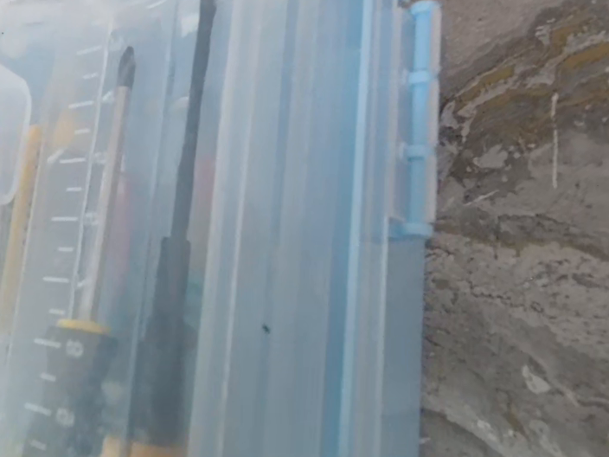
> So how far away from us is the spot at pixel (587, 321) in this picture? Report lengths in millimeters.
183 millimeters
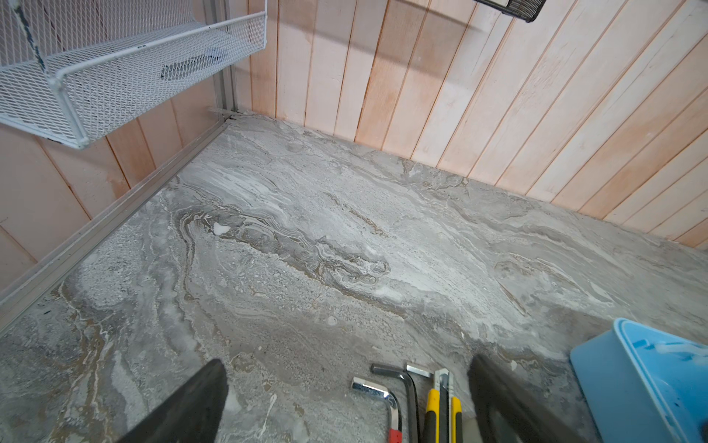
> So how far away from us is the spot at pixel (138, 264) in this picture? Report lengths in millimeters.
271 millimeters
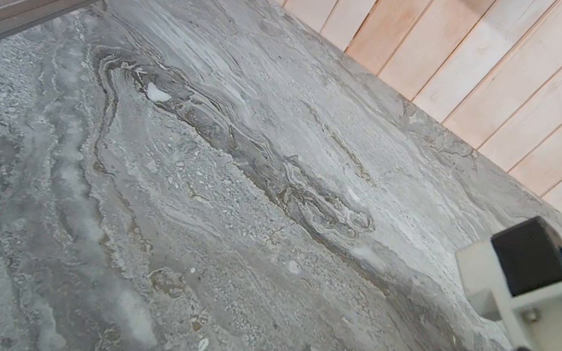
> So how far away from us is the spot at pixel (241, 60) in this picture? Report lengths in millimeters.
432 millimeters
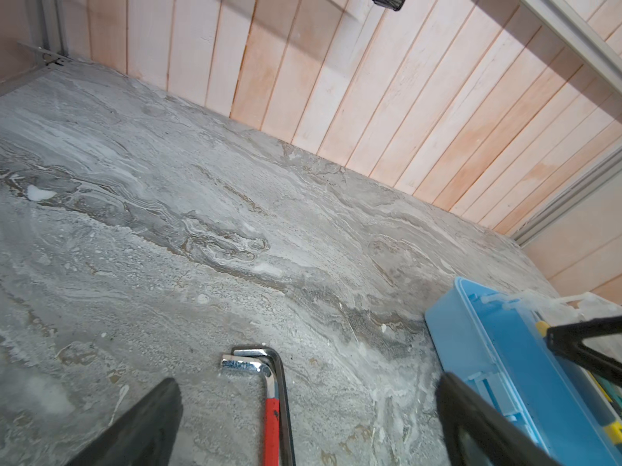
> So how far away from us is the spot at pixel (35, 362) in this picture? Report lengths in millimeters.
170 millimeters
